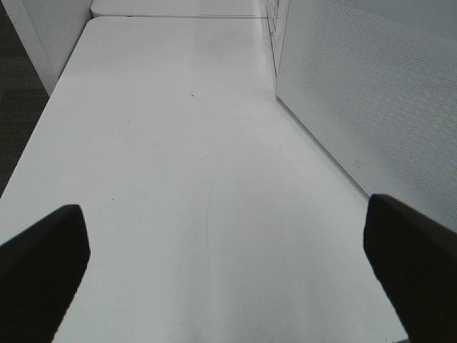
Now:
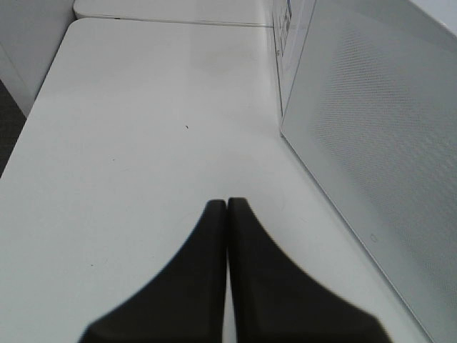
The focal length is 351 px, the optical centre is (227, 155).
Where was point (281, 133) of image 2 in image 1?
[276, 96]
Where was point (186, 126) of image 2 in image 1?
[192, 95]
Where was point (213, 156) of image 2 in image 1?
[216, 116]
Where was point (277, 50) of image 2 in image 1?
[271, 32]
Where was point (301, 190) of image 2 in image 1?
[295, 139]
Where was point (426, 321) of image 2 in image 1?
hidden
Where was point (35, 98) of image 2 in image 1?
[59, 78]
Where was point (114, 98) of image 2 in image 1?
[128, 75]
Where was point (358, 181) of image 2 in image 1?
[341, 115]
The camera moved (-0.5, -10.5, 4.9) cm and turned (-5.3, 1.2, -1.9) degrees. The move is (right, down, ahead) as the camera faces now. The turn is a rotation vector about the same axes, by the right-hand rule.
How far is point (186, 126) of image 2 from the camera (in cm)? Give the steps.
In image 1: (192, 95)
Lens distortion: small
Corrected for the turn = (192, 95) rotated by (5.3, -1.2, 1.9) degrees = (186, 59)
Disparity in y = 59 - 126 = -67 px
Pixels from centre = 59 - 155 = -96 px
Depth = (focal length * move down - pixels from centre * move ahead) / disparity = (351 * (-10.5) - (-96) * 4.9) / (-67) = (-3685.5 - (-470.4)) / (-67) = -3215.1 / (-67) = 48.0 cm
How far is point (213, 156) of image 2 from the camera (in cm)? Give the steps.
In image 1: (216, 116)
Lens distortion: small
Corrected for the turn = (216, 116) rotated by (5.3, -1.2, 1.9) degrees = (210, 82)
Disparity in y = 82 - 156 = -74 px
Pixels from centre = 82 - 155 = -73 px
Depth = (focal length * move down - pixels from centre * move ahead) / disparity = (351 * (-10.5) - (-73) * 4.9) / (-74) = (-3685.5 - (-357.7)) / (-74) = -3327.8 / (-74) = 45.0 cm
